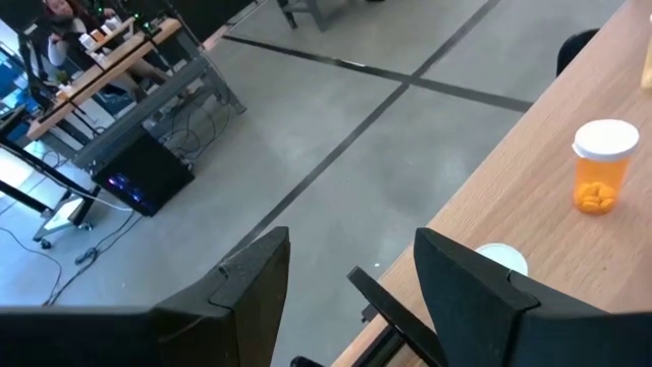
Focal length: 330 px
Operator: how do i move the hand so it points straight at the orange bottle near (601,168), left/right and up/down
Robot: Roughly 14.2 centimetres right and 0.2 centimetres up.
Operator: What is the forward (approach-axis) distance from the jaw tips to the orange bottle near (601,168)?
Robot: 7.8 centimetres.
